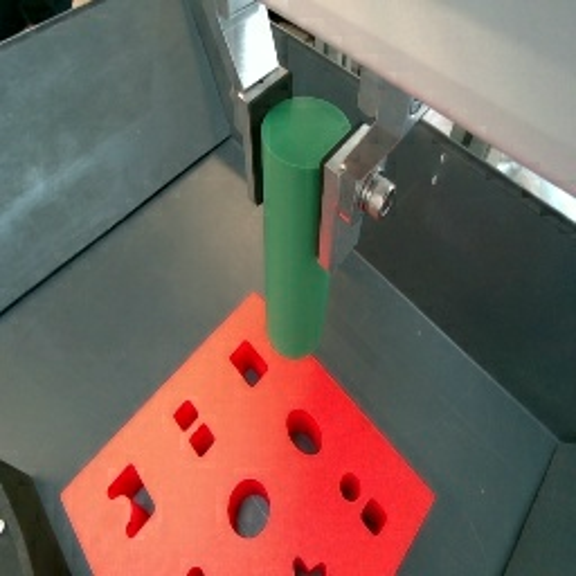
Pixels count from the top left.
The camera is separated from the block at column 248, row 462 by 31 cm.
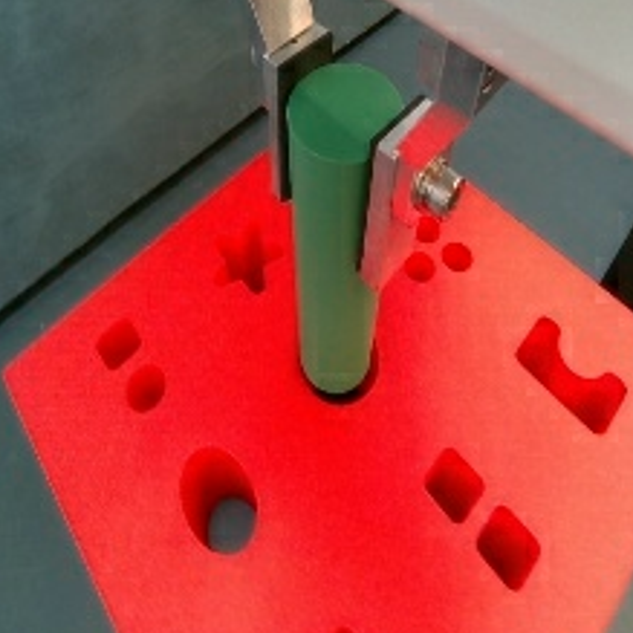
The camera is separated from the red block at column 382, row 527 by 17 cm.
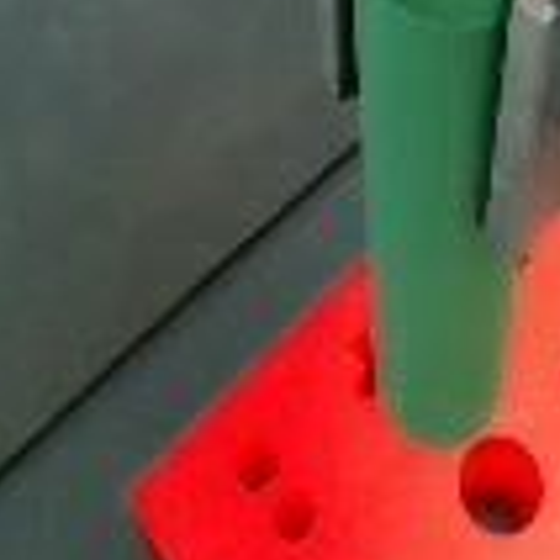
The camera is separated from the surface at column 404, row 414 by 19 cm.
